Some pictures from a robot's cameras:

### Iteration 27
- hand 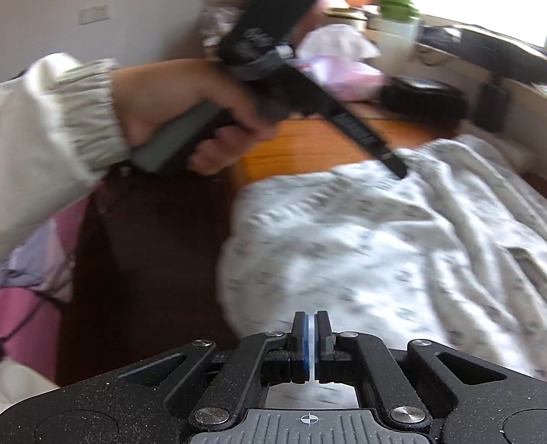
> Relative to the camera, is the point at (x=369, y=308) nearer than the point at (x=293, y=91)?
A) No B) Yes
B
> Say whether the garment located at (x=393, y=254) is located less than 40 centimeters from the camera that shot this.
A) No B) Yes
B

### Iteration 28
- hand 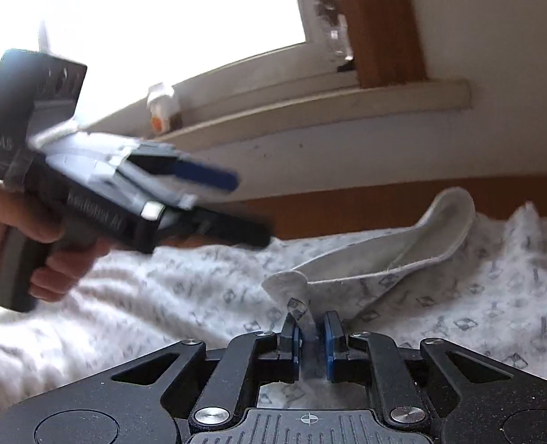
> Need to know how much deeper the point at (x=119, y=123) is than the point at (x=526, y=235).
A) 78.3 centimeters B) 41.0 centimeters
B

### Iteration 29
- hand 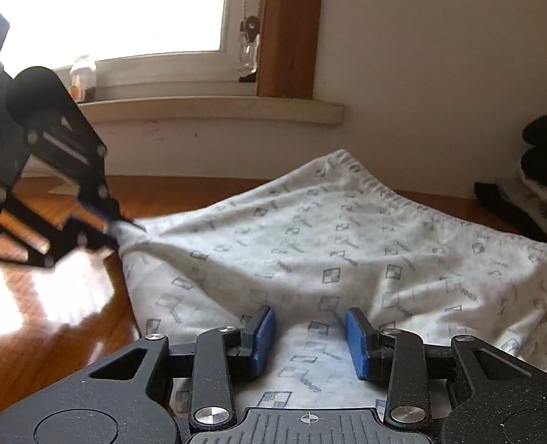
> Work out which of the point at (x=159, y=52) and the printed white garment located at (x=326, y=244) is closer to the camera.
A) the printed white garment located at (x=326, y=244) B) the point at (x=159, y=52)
A
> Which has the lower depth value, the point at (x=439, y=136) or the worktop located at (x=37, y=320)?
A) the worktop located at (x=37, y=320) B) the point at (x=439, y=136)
A
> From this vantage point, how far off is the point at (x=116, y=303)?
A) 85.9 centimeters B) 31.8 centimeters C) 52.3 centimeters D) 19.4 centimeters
D
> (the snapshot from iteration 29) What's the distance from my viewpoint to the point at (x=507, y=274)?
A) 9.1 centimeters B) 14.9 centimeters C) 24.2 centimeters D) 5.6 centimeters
B
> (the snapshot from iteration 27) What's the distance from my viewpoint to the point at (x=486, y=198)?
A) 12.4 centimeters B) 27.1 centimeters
B
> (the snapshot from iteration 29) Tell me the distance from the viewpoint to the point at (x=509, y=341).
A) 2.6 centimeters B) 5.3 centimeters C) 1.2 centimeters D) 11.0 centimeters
D
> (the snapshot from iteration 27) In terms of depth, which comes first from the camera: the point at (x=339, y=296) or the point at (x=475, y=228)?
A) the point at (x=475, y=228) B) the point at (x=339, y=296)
B
